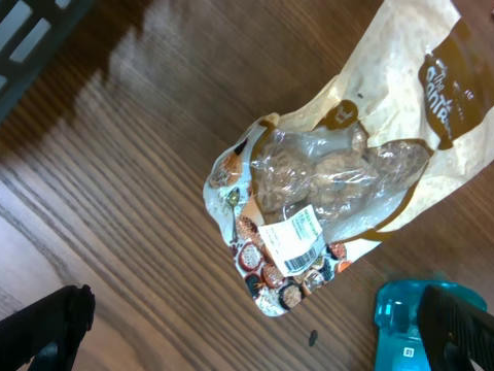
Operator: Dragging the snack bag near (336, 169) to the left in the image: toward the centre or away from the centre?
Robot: toward the centre
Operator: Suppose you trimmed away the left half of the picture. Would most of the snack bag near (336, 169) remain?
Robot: yes
